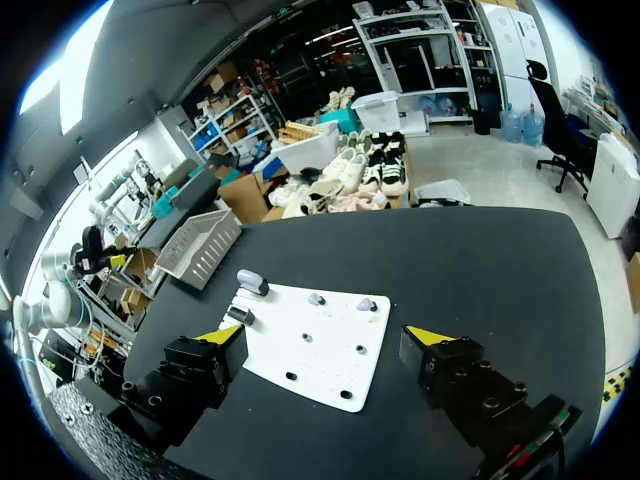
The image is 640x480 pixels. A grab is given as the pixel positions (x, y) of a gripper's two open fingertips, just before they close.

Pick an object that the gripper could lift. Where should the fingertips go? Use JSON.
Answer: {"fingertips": [[251, 295], [262, 275]]}

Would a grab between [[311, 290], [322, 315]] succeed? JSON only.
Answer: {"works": true}

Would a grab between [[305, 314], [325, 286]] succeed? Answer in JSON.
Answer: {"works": true}

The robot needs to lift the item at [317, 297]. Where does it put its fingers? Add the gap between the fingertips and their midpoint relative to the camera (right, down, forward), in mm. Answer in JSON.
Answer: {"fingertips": [[316, 311], [319, 291]], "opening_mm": 35, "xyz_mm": [-10, 76, 312]}

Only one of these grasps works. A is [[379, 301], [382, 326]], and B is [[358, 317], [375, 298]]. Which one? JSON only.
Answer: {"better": "B", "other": "slips"}

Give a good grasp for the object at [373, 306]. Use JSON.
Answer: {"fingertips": [[366, 295], [368, 319]]}

